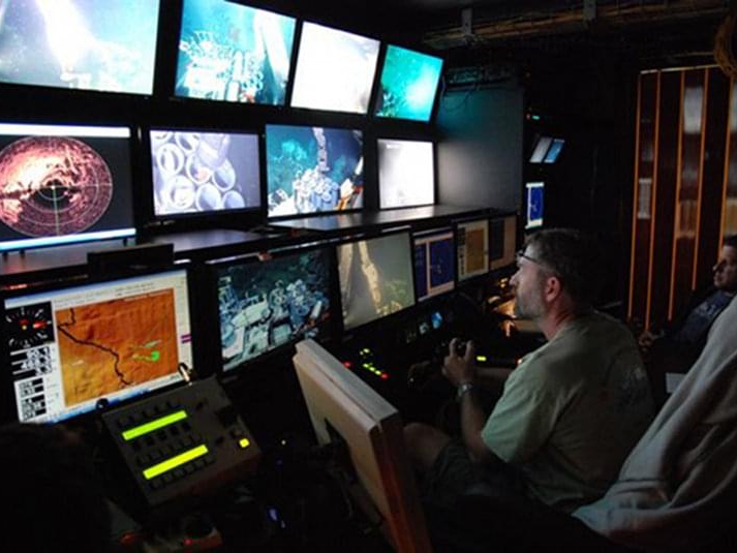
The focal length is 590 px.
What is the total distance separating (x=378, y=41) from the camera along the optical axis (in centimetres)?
330

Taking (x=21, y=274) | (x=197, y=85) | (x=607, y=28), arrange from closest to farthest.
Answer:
(x=21, y=274) → (x=197, y=85) → (x=607, y=28)

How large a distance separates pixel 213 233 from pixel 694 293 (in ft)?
11.3

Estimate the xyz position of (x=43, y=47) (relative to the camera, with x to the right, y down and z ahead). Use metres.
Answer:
(-1.05, -0.74, 1.89)

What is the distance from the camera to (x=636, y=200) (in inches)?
216

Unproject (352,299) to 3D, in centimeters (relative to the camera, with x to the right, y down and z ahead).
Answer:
(-7, 10, 249)

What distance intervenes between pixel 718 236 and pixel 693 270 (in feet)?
1.20

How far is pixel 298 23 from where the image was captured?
277cm

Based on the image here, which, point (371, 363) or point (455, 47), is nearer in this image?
point (371, 363)

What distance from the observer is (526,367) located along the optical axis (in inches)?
72.3

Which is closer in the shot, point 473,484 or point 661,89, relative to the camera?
point 473,484

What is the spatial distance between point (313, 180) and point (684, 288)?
158 inches

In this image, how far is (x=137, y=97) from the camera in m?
2.25

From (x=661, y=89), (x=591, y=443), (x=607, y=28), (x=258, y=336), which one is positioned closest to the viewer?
(x=591, y=443)

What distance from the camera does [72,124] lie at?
1.83 m

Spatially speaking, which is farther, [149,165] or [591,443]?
[149,165]

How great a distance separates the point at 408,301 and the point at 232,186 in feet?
3.27

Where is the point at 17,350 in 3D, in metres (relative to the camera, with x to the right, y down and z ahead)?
(-0.82, 0.17, 1.36)

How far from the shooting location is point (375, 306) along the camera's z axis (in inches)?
104

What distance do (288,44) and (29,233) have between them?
5.04 feet

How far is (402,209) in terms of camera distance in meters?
3.65

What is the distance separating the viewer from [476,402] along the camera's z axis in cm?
223

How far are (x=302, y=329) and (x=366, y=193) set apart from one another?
1.47m
